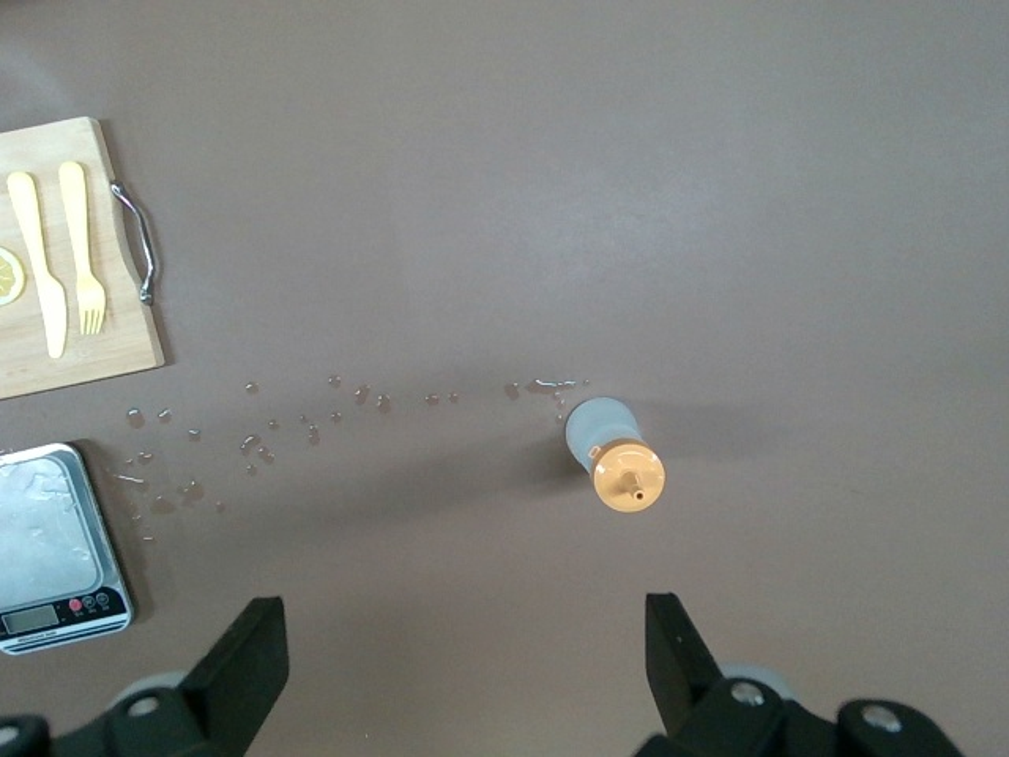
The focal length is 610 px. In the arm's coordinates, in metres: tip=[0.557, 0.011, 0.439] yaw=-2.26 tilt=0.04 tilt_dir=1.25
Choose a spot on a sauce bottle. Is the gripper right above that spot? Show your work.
Sauce bottle: pixel (617, 458)
Spot straight below the gripper: (511, 382)
Gap right in the picture ~ 0.081 m
Gap up in the picture ~ -0.036 m
Picture right, in the arm's axes = (cos(yaw), sin(yaw)) = (cos(-2.26), sin(-2.26)) = (-0.636, -0.772)
Picture up, in the arm's axes = (-sin(yaw), cos(yaw)) = (0.772, -0.636)
Move = gap right * picture right + gap up * picture up = 0.081 * (-0.636, -0.772) + (-0.036) * (0.772, -0.636) = (-0.079, -0.040) m
New position = tip + move = (0.557, 0.011) + (-0.079, -0.040) = (0.478, -0.029) m
Length of the move = sqrt((-0.079)**2 + (-0.040)**2) = 0.089 m
Lined up (within 0.02 m)? 0.089 >= 0.02, so no
